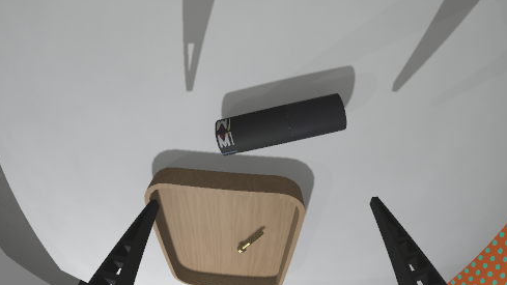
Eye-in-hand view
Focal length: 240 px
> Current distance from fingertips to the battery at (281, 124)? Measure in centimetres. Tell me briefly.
4.2 centimetres in a straight line.
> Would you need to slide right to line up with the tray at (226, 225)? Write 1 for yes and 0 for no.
0
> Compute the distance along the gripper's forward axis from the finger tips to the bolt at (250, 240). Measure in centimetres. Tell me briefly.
3.8 centimetres in the pointing direction.
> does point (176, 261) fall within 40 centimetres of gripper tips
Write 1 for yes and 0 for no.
1
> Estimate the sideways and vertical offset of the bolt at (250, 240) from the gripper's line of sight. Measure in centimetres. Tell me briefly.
About 1.1 centimetres to the left and 8.7 centimetres down.
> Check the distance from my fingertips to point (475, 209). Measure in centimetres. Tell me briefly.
Approximately 28.0 centimetres.
